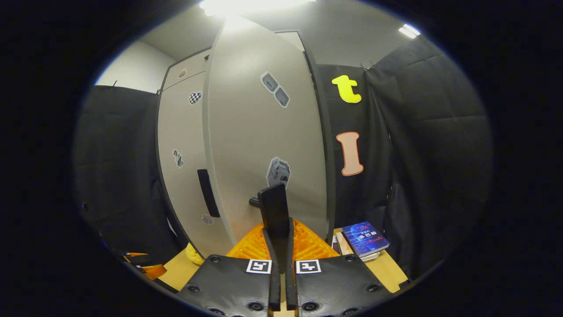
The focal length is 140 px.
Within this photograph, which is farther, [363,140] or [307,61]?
[363,140]

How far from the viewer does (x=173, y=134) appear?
12.69 inches

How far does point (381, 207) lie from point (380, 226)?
0.17 m

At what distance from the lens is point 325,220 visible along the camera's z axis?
0.32 metres

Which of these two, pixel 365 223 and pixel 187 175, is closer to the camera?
pixel 187 175

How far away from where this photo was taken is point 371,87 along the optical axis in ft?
2.56

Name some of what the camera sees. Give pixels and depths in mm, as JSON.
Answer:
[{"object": "blue book", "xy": [364, 237], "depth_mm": 507}]

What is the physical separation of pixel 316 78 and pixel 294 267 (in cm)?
37.3

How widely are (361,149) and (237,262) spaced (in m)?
0.97

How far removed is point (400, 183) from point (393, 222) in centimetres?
32.2

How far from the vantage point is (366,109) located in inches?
32.31

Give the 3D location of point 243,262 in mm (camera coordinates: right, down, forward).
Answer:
(-23, 68, 61)

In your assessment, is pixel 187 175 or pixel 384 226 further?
pixel 384 226

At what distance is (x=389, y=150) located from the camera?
755 millimetres

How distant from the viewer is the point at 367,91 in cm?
81.0

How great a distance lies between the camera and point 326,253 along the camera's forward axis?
77mm

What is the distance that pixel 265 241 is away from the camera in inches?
3.86

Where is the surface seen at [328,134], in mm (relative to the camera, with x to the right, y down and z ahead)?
(100, -69, 291)
